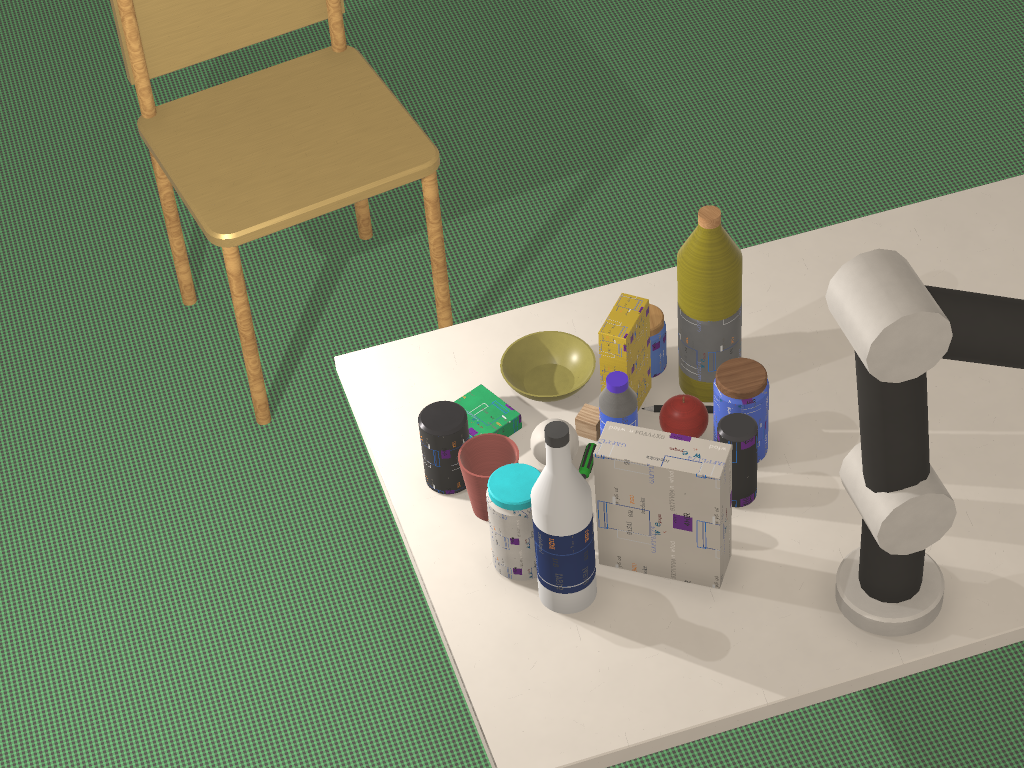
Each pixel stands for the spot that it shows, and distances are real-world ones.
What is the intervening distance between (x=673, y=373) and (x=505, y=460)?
1.067 ft

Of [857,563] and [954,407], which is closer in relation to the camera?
[857,563]

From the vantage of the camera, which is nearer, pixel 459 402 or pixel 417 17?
pixel 459 402

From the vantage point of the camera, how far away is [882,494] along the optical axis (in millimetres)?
2732

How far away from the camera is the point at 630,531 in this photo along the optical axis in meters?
2.93

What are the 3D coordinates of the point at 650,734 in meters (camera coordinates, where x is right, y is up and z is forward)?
(0.170, -0.430, 2.790)

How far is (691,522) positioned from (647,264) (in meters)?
1.63

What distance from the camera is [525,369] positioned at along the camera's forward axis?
128.13 inches

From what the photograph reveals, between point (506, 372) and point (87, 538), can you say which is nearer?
point (506, 372)

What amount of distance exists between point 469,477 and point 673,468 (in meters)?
0.31

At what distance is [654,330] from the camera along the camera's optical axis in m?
3.17

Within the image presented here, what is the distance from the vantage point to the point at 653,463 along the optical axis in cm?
282.7

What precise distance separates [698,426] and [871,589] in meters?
0.37

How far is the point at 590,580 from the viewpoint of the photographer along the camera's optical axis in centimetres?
291.4

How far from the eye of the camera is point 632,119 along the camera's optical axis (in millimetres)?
4782

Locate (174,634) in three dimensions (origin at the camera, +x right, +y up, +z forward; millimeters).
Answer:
(-571, -424, 3851)

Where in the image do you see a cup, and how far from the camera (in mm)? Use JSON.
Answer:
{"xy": [482, 464], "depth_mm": 3064}

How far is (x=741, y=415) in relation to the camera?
117.50 inches

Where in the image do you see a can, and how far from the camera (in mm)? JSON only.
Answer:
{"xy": [443, 445], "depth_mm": 3028}
